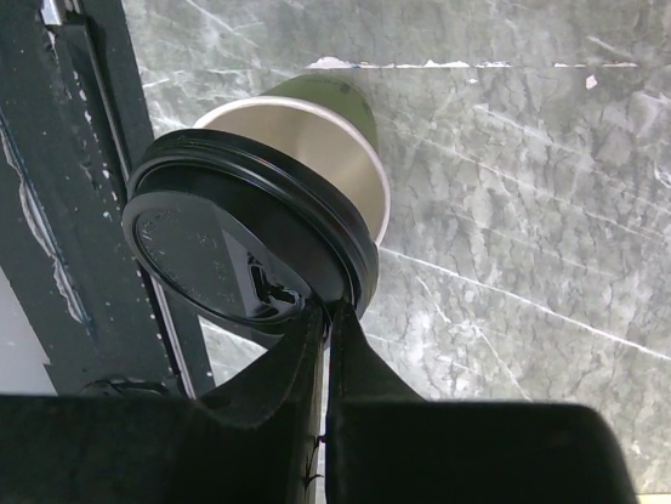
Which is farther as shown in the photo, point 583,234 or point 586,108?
point 583,234

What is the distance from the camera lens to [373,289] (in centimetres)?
16.2

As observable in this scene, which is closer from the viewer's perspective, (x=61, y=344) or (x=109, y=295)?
(x=109, y=295)

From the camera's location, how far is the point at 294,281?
0.139 metres

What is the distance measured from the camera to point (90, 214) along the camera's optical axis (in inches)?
13.42

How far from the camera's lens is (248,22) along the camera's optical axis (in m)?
0.259

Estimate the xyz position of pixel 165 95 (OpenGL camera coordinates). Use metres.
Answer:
(-0.102, 0.094, -0.288)

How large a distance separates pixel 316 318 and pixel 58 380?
41.4 cm

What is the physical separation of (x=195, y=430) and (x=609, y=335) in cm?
36.2

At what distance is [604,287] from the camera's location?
310mm

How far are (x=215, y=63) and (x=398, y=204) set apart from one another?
13.7cm

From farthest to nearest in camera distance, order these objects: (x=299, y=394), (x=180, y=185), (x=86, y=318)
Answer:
(x=86, y=318)
(x=180, y=185)
(x=299, y=394)

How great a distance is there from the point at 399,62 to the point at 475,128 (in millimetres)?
56

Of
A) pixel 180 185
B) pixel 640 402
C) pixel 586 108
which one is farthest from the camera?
pixel 640 402

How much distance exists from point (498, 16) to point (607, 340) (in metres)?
0.233

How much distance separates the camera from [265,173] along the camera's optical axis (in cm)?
13.3

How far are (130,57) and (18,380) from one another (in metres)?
0.341

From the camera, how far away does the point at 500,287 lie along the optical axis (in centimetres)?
32.2

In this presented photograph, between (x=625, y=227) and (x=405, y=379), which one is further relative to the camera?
(x=405, y=379)

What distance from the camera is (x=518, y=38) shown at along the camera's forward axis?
0.242m

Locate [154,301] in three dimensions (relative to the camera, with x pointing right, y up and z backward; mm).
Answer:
(-143, -39, -380)

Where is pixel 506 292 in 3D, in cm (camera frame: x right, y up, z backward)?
(11.7, -2.7, -32.4)

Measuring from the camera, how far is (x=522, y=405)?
3.3cm
